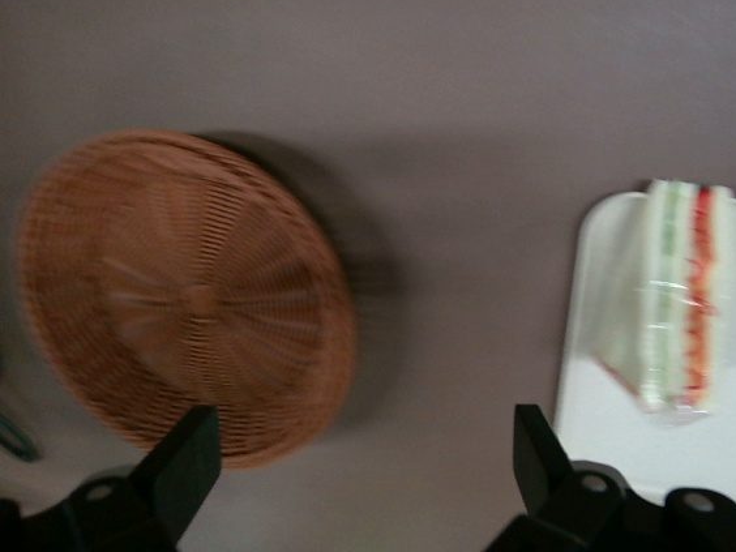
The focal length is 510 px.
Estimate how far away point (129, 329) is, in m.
0.470
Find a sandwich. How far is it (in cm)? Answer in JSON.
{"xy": [679, 298], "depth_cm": 34.8}
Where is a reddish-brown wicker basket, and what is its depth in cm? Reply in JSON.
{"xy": [171, 292], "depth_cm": 45.3}
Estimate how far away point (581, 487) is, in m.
0.105
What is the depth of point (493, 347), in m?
0.414
